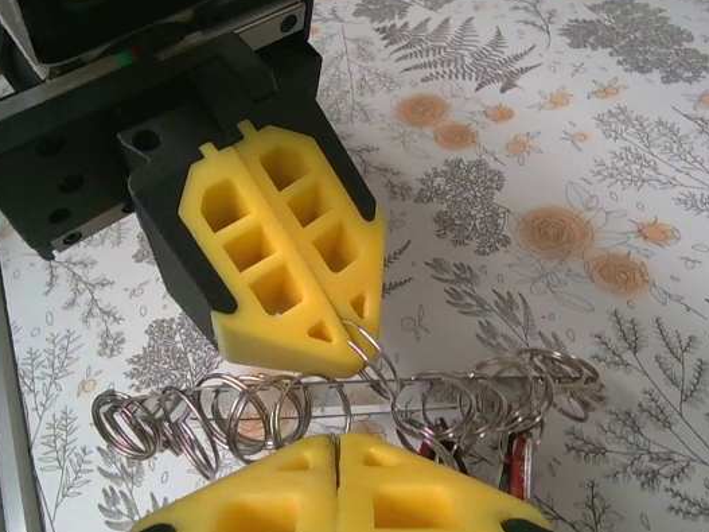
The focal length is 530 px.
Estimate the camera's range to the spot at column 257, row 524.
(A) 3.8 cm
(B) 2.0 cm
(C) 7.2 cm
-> (C) 7.2 cm
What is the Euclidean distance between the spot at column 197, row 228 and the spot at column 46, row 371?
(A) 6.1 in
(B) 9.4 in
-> (B) 9.4 in
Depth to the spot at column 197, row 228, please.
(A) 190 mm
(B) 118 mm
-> (B) 118 mm
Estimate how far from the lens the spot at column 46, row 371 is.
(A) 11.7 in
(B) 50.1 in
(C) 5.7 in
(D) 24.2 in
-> (A) 11.7 in
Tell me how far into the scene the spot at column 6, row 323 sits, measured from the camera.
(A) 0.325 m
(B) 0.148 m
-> (A) 0.325 m
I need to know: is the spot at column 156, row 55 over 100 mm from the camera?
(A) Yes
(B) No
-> (A) Yes
